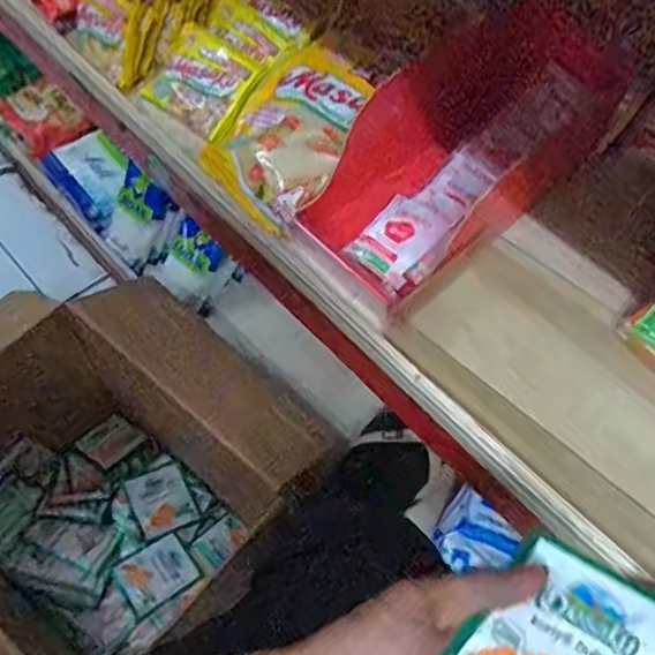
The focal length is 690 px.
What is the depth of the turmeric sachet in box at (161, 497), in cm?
86.6
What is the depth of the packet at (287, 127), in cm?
56.3
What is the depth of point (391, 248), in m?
0.520
